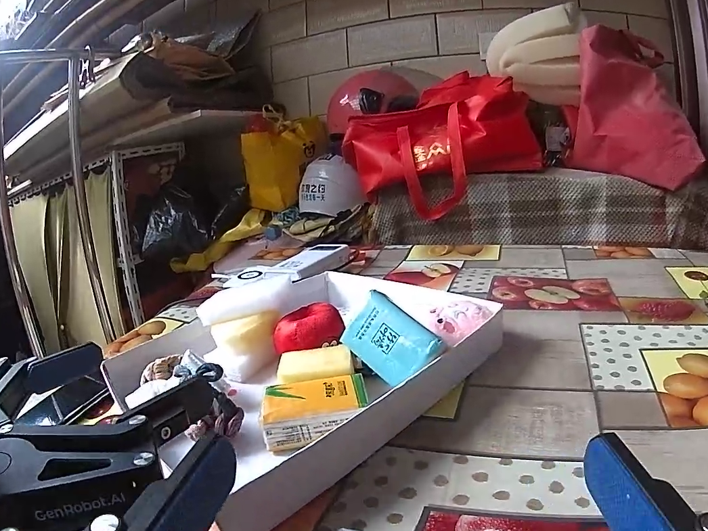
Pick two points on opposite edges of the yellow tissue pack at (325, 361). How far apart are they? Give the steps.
True size ≈ 6.0 cm
Edge pixels: (278, 369), (352, 358)
Size in pixels = √((352 − 278)² + (369 − 358)²) = 75 px
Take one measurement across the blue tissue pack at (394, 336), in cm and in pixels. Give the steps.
True size ≈ 5.0 cm
Edge pixels: (370, 368), (410, 317)
Size in pixels = √((410 − 370)² + (368 − 317)²) = 65 px
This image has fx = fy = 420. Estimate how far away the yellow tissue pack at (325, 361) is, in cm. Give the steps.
Depth = focal length × true size ÷ size in pixels = 420 × 6.0 ÷ 75 = 33.6 cm
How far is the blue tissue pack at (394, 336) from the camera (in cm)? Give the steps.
Depth = focal length × true size ÷ size in pixels = 420 × 5.0 ÷ 65 = 32.3 cm
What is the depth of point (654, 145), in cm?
63.5
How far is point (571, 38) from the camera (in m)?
0.680
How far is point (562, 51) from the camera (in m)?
0.708
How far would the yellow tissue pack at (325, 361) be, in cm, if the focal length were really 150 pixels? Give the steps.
Depth = focal length × true size ÷ size in pixels = 150 × 6.0 ÷ 75 = 12.0 cm
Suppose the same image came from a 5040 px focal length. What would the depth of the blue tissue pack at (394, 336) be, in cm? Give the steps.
Depth = focal length × true size ÷ size in pixels = 5040 × 5.0 ÷ 65 = 387.7 cm
